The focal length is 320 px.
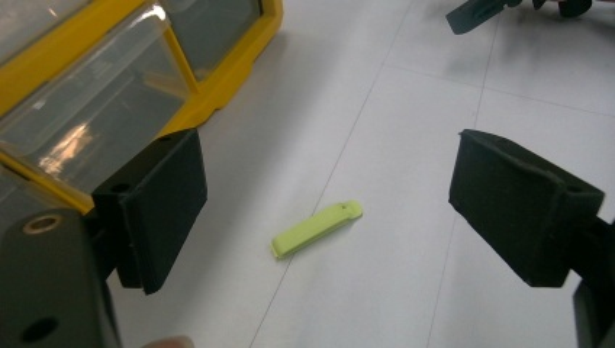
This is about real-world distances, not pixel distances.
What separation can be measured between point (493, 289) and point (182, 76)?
26.1 centimetres

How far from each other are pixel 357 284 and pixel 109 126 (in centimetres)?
18.6

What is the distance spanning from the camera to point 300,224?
210 mm

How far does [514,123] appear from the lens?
25.6 centimetres

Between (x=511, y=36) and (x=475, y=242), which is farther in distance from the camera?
(x=511, y=36)

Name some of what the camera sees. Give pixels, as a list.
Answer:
- clear drawer fronts [87, 123]

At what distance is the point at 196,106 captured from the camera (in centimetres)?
25.7

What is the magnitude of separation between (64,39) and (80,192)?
0.089 meters

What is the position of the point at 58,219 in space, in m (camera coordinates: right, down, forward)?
(-0.053, 0.010, 0.067)

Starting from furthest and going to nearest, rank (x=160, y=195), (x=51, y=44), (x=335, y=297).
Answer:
(x=335, y=297) → (x=51, y=44) → (x=160, y=195)

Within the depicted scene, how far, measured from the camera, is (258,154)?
10.04 inches

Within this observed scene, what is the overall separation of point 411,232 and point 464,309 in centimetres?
5.4

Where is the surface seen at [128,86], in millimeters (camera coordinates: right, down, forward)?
(-115, -57, 201)

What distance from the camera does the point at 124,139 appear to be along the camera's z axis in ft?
0.695

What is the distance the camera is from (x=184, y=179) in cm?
8.9

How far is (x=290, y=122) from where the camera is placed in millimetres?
271

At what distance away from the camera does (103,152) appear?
0.201 m

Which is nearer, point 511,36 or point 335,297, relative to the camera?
point 335,297
